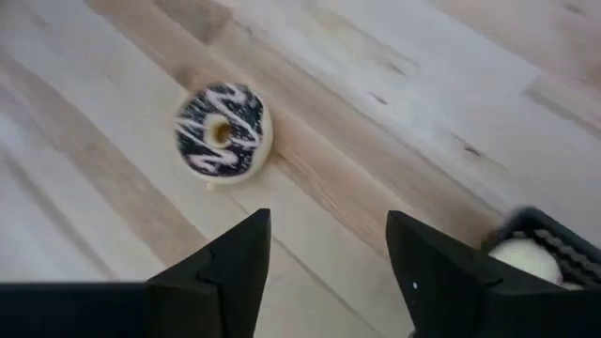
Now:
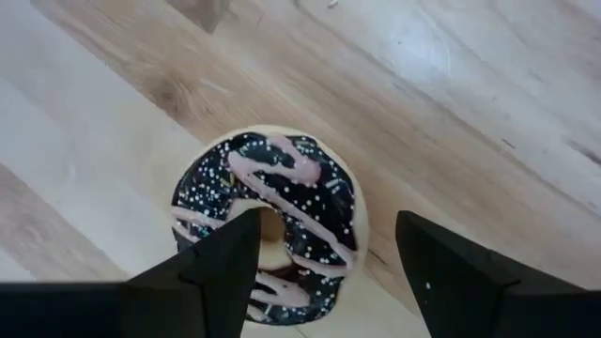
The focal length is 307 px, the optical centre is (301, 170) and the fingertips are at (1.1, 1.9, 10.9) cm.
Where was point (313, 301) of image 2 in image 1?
[239, 160]
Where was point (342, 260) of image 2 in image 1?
[253, 137]
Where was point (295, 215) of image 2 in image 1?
[233, 118]
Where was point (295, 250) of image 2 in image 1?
[233, 135]
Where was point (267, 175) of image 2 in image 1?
[222, 99]
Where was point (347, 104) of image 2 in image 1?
[270, 78]
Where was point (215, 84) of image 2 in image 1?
[209, 72]
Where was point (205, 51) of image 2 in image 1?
[205, 55]
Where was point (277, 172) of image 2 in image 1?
[227, 97]
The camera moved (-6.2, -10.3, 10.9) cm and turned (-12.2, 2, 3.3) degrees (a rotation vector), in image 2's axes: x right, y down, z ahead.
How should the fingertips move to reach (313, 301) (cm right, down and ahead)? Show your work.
Match in image 1: (239, 160)
Lens distortion: small
Without the rotation = (239, 160) rotated by (12.2, -2, -3.3) degrees = (223, 97)
Parallax in y = 97 - 301 = -204 px
Pixels from centre = 97 - 170 = -73 px
Depth = (focal length * move down - pixels from centre * move ahead) / parallax = (307 * (-10.3) - (-73) * 10.9) / (-204) = (-3162.1 - (-795.7)) / (-204) = -2366.4 / (-204) = 11.6 cm
Right of the camera = (x - centre x) * depth / focal length = (313 - 301) * 11.6 / 307 = 0.5 cm
Down from the camera = (y - centre y) * depth / focal length = (301 - 170) * 11.6 / 307 = 4.9 cm
From the fingertips = (right, down, depth) - fingertips = (0.5, 4.9, 11.6) - (1.1, 1.9, 10.9) = (-0.6, 3.0, 0.7) cm
Between the fingers? no
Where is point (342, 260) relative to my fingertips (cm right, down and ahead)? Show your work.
Match in image 1: (253, 137)
Lens distortion: small
Without the rotation = (253, 137) rotated by (12.2, -2, -3.3) degrees = (236, 71)
Parallax in y = 71 - 260 = -189 px
Pixels from centre = 71 - 170 = -99 px
Depth = (focal length * move down - pixels from centre * move ahead) / parallax = (307 * (-10.3) - (-99) * 10.9) / (-189) = (-3162.1 - (-1079.1)) / (-189) = -2083 / (-189) = 11.0 cm
Right of the camera = (x - centre x) * depth / focal length = (342 - 301) * 11.0 / 307 = 1.5 cm
Down from the camera = (y - centre y) * depth / focal length = (260 - 170) * 11.0 / 307 = 3.2 cm
From the fingertips = (right, down, depth) - fingertips = (1.5, 3.2, 11.0) - (1.1, 1.9, 10.9) = (0.4, 1.3, 0.1) cm
Between the fingers? maybe
